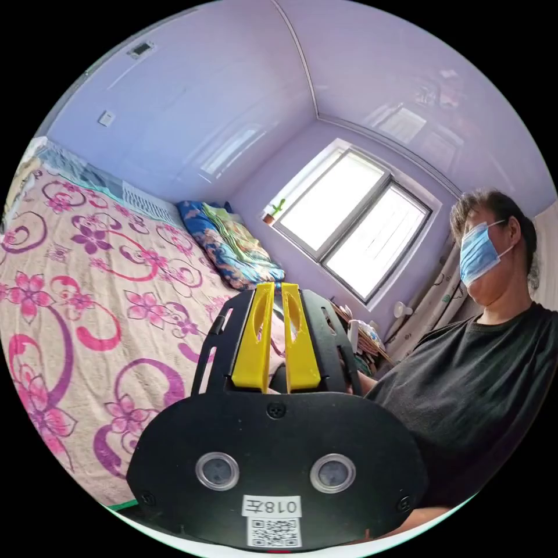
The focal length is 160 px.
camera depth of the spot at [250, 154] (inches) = 68
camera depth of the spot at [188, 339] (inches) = 17
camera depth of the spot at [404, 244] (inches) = 64
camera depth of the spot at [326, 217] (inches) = 72
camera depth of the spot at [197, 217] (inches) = 51
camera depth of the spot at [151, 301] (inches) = 16
